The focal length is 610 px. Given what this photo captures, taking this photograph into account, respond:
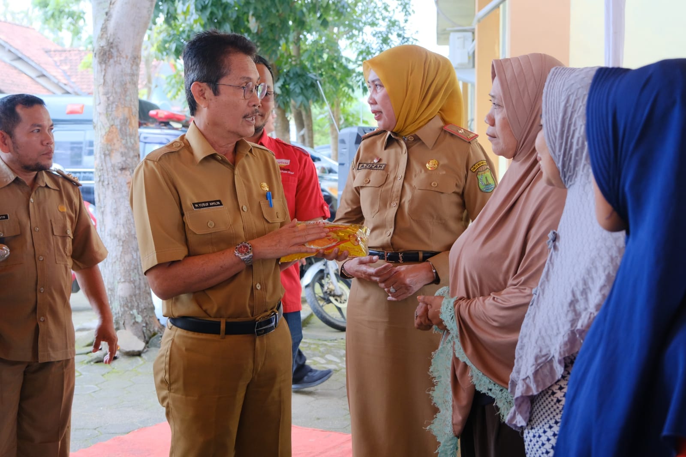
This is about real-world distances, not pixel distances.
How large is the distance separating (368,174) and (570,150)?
4.86ft

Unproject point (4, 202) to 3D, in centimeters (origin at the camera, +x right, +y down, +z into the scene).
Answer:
(-142, -11, 256)

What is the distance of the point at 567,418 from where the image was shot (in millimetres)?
1195

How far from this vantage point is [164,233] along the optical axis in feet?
6.42

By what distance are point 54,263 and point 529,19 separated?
372 cm

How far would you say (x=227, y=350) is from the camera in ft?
6.68

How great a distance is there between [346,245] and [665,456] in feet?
4.48

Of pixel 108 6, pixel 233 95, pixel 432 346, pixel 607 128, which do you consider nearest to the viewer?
pixel 607 128

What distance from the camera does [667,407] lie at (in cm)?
97

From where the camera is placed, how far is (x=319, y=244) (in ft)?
6.93

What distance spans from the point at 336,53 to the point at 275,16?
221 inches

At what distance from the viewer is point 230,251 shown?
1.98 meters

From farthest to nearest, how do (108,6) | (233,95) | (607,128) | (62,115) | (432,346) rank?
(62,115)
(108,6)
(432,346)
(233,95)
(607,128)

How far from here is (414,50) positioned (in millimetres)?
2650

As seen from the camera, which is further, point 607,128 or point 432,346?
point 432,346

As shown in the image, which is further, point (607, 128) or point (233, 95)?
point (233, 95)

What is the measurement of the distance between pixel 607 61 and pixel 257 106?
131 cm

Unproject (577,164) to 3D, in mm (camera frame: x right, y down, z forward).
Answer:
(487, -132, 1268)

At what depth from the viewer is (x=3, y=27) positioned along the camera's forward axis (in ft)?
73.5

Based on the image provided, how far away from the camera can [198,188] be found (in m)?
2.07

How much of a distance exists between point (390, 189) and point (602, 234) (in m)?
1.42

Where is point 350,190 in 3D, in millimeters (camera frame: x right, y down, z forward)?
(36, -172, 2801)

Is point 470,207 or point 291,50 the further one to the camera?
point 291,50
